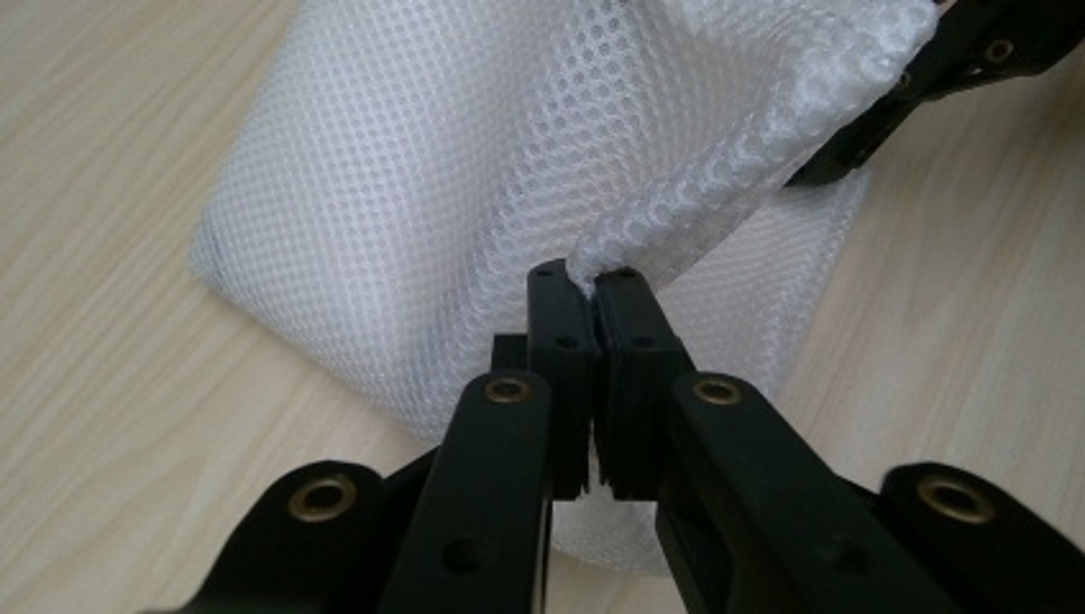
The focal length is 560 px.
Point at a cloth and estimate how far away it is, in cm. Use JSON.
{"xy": [484, 136], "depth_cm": 15.0}
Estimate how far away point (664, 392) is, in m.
0.081
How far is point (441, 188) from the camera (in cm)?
16.2
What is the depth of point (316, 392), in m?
0.185
